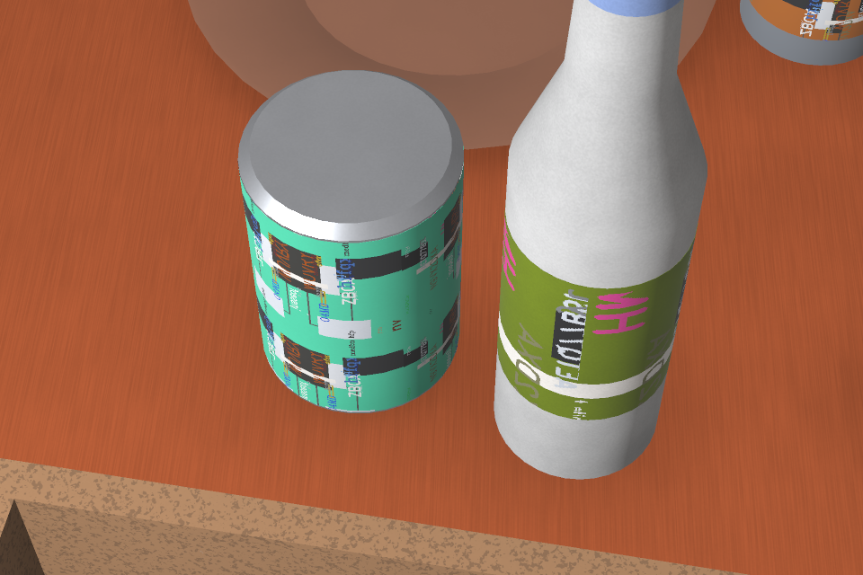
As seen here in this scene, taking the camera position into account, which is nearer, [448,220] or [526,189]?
[526,189]

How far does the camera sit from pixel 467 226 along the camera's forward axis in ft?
2.21

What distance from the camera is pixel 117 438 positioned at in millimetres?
615

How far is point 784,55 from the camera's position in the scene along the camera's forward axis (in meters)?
0.73

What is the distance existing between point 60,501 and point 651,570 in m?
0.16

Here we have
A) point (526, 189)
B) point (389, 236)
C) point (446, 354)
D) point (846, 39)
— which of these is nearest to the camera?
point (526, 189)

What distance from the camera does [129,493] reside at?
465 mm

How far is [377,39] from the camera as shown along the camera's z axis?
0.73 meters

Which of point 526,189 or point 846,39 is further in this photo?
point 846,39

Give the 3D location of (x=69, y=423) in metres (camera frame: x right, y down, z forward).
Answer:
(-0.132, 0.050, 0.618)

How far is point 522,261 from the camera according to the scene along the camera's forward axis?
1.717 feet

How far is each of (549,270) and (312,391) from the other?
132 mm

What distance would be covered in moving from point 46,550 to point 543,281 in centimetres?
16.7

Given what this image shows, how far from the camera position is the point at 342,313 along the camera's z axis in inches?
22.27

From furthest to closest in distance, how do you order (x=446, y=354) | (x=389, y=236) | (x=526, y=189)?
(x=446, y=354) > (x=389, y=236) > (x=526, y=189)

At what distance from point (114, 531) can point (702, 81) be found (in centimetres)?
35.7

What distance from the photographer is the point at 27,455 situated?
2.002 ft

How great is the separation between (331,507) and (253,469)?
3.2 cm

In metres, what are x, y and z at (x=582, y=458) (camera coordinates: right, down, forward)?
(0.053, 0.060, 0.593)

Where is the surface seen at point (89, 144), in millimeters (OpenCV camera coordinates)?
(-141, -59, 698)

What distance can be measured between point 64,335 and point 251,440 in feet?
0.28

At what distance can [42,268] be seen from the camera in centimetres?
66.0
